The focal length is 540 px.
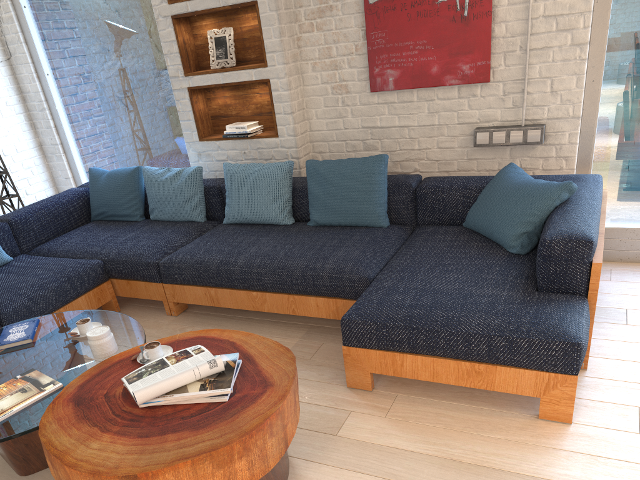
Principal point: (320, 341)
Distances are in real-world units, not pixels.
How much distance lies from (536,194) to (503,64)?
99 cm

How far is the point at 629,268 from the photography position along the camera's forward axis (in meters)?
3.35

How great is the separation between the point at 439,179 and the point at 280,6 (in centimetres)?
146

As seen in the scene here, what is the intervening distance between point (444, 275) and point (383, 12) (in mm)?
1770

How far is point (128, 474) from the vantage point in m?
1.63

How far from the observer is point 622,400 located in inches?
90.8

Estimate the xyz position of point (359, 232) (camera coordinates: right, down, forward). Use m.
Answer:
(0.23, -0.65, 3.25)

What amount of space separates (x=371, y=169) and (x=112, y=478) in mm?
2314

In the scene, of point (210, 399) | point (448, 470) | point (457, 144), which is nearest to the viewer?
point (210, 399)

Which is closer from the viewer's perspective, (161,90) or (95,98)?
(161,90)

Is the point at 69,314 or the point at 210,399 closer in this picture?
the point at 210,399

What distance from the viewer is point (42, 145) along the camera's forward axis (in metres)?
5.02

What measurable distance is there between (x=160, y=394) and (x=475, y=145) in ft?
8.30

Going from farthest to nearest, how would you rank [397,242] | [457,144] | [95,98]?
[95,98], [457,144], [397,242]

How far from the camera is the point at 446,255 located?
2.80m

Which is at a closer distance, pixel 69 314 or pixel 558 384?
pixel 558 384

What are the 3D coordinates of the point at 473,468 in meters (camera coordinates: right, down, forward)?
(0.59, 0.48, 2.08)

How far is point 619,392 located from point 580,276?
532 mm

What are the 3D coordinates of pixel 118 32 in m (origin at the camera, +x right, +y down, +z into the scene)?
(-1.56, -2.38, 4.21)

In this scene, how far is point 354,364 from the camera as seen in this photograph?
2550 mm

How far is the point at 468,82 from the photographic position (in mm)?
3234

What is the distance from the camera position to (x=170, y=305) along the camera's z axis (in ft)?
11.6

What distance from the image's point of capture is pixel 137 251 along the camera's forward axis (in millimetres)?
3534
